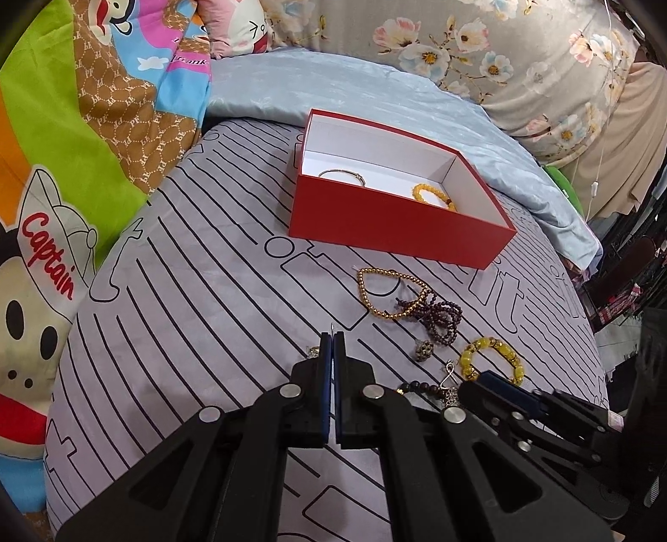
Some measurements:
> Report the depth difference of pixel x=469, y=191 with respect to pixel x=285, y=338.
Looks like 13.7 cm.
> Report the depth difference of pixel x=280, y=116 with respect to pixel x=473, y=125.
Looks like -37.0 cm.
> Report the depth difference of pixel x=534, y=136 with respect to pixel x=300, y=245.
Looks like 65.0 cm.
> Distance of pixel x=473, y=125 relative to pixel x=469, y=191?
Around 66.0 cm, point to point.
